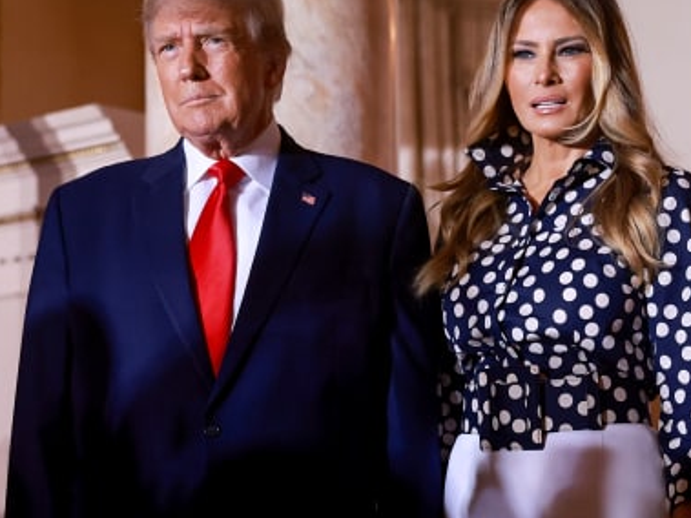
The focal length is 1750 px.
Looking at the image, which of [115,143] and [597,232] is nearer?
[597,232]

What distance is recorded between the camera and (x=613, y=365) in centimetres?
258

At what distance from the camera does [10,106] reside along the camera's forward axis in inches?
334

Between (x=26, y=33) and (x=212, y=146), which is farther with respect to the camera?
(x=26, y=33)

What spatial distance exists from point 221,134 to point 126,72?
21.1ft

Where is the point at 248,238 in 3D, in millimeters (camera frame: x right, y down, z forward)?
(-151, -33, 2746)

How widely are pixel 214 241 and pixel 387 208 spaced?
0.28 meters

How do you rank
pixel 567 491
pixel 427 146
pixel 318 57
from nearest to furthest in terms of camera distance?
pixel 567 491 < pixel 318 57 < pixel 427 146

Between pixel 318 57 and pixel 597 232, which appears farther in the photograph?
pixel 318 57

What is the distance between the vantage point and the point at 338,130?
3.92 m

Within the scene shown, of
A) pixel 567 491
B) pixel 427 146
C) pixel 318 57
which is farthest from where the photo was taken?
pixel 427 146

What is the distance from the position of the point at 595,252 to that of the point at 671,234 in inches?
4.7

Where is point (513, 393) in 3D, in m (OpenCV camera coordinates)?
(0.25, 0.20, 2.58)

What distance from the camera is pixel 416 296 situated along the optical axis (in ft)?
8.94

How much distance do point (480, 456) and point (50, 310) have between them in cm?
71

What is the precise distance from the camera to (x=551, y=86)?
2.71 metres

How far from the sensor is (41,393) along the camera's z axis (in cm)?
271

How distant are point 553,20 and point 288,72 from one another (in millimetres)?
1337

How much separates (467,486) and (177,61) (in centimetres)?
78

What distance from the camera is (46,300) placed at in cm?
276

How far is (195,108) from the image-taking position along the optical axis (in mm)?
2694

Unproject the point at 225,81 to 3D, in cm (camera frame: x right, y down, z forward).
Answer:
(-18, -27, 269)

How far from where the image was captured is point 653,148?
2.65 metres
